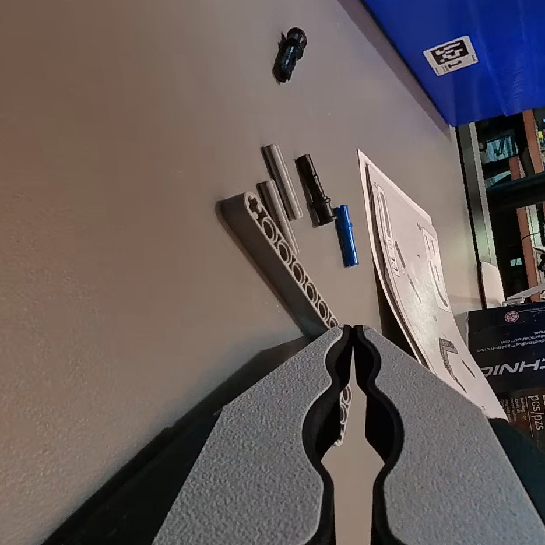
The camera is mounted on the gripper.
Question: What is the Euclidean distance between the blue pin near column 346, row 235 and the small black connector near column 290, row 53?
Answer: 63 mm

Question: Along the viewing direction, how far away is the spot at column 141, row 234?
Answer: 109 mm

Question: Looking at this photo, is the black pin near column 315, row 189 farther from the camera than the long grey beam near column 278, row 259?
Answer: yes

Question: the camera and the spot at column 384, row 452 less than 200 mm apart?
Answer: yes

